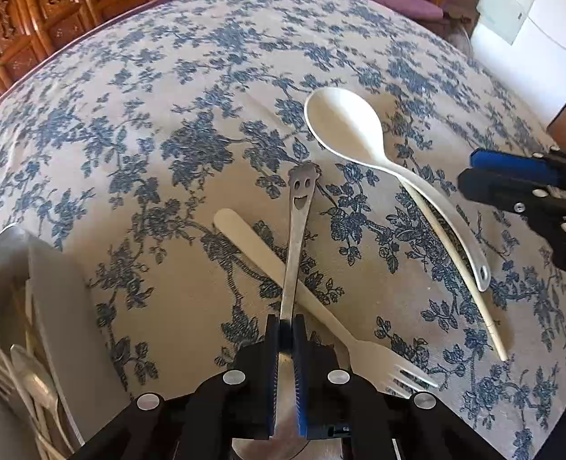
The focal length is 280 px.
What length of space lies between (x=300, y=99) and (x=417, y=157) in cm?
10.5

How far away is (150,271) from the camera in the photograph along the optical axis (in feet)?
0.48

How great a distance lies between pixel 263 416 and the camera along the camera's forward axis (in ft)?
0.21

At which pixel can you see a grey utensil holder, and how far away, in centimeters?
(57, 299), 10.0 centimeters

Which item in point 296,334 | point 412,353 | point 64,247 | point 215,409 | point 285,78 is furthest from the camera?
point 285,78

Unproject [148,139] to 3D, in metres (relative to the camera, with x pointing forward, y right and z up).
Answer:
(0.192, -0.105, 0.073)

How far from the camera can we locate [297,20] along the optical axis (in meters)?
0.30

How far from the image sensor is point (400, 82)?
0.24 metres

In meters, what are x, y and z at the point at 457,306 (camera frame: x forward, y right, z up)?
(0.140, 0.107, -0.045)

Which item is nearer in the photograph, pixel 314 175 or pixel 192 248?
pixel 192 248

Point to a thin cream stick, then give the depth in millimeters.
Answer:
(489,330), 130 millimeters

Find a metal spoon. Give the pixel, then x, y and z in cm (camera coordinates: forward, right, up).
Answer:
(300,218), at (16.1, 1.0, 0.7)

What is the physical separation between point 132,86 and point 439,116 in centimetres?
30.5

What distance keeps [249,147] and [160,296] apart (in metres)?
0.12

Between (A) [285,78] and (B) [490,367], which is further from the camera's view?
(A) [285,78]

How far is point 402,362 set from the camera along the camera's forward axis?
0.12 metres

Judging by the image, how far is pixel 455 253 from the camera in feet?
0.50

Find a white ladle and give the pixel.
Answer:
(345, 128)

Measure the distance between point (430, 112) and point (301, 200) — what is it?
0.16 m

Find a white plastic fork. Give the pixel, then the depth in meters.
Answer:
(242, 240), 0.151 meters

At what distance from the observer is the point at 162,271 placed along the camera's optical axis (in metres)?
0.15

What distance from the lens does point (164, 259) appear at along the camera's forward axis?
0.495 feet
